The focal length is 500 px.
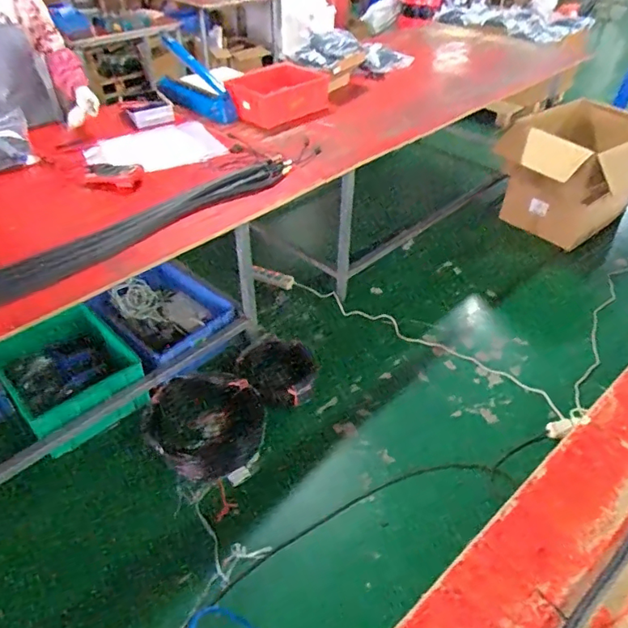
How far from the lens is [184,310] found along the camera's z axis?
2323 mm

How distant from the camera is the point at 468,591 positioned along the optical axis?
77.0cm

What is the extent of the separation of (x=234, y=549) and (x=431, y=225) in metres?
1.97

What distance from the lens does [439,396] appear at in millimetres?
1979

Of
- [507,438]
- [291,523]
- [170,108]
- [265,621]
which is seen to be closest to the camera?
[265,621]

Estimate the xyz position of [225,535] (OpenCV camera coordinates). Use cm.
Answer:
(-27.3, 68.2, 155.0)

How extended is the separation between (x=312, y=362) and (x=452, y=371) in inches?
22.79

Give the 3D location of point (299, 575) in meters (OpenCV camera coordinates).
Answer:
(-0.042, 0.783, 1.504)

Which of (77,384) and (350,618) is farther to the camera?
(77,384)

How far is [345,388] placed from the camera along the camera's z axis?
201.5cm

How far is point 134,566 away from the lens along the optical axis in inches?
58.28

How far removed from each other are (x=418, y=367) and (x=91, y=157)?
1.57m

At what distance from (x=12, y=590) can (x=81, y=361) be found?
762 mm

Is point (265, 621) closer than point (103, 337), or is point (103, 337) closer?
point (265, 621)

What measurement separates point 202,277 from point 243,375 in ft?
1.86

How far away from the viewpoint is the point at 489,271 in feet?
8.74

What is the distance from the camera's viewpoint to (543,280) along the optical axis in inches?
103.20

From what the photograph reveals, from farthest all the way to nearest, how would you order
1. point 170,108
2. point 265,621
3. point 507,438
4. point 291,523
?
point 170,108, point 507,438, point 291,523, point 265,621

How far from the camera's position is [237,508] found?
1618 millimetres

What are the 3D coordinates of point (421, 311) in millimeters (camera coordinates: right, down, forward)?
(522, -10, 2448)

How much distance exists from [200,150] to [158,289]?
637 millimetres

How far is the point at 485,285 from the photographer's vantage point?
8.597ft

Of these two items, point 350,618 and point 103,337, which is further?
point 103,337
